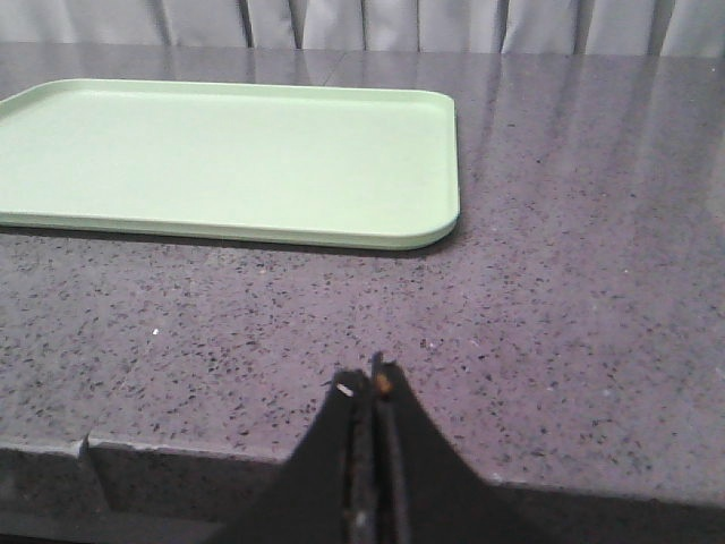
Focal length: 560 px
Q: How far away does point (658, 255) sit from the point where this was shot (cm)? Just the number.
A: 28.4
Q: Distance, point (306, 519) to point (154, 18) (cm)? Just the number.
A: 79.4
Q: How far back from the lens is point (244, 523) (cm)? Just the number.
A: 6.5
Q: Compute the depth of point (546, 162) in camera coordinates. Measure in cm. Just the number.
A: 39.0
